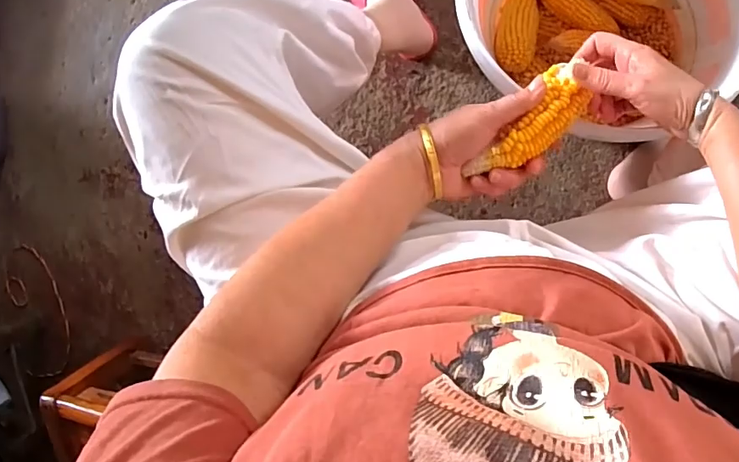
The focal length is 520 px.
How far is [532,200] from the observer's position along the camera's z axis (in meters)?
0.799

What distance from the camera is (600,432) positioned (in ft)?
0.606

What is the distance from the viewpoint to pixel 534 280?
1.026 feet

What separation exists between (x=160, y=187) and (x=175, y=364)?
19.0 cm

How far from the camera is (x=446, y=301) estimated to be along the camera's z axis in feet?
1.006

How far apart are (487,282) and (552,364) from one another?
0.096 meters

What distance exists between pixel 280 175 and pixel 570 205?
526mm

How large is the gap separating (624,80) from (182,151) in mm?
355

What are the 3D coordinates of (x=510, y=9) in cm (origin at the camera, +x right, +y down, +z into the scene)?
(17.2, -31.0, 65.6)

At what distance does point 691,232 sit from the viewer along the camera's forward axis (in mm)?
375

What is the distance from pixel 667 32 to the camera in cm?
63.9

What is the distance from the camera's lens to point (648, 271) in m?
0.370

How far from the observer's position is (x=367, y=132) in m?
0.857

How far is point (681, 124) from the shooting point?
345 mm

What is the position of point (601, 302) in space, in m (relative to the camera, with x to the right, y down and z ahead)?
(0.145, 0.043, 0.305)

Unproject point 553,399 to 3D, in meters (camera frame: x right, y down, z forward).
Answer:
(0.079, 0.073, 0.208)
